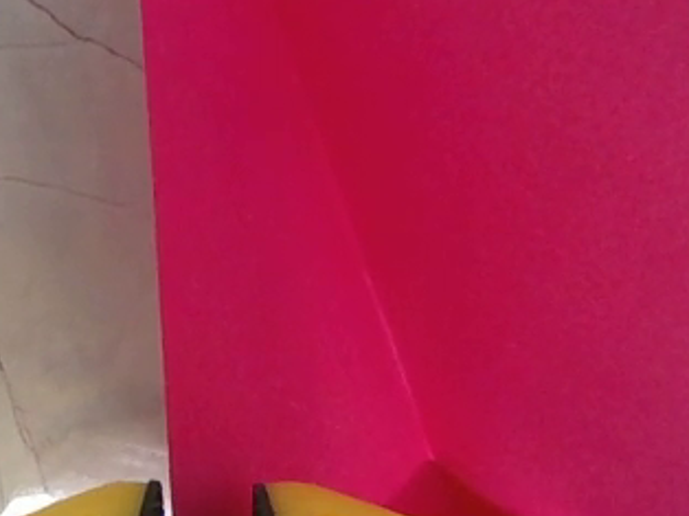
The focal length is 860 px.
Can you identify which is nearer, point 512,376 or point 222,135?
point 222,135

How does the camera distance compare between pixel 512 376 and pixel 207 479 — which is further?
pixel 512 376

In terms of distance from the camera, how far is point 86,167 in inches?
4.23

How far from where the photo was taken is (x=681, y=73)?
104 mm

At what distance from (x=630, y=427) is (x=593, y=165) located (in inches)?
1.50

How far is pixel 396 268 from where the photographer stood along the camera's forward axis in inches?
4.73

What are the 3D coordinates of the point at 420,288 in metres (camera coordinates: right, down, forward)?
(0.010, 0.004, 0.121)

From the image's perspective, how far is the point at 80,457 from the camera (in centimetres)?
11.5

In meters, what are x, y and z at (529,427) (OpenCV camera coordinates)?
(0.025, 0.023, 0.127)

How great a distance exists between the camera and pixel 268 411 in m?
0.106

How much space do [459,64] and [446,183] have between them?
1.5 cm

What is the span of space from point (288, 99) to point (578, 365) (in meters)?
0.052

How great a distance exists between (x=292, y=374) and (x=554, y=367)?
0.119 ft

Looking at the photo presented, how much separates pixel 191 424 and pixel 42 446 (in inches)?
1.20

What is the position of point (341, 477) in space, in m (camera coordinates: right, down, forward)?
(-0.001, 0.029, 0.118)

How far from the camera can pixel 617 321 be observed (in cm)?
11.8

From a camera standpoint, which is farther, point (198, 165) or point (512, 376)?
point (512, 376)

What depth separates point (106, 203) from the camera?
10.9cm

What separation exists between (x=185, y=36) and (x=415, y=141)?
0.106 feet

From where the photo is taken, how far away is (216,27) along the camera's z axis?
10.1 cm

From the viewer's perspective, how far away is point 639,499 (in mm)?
130
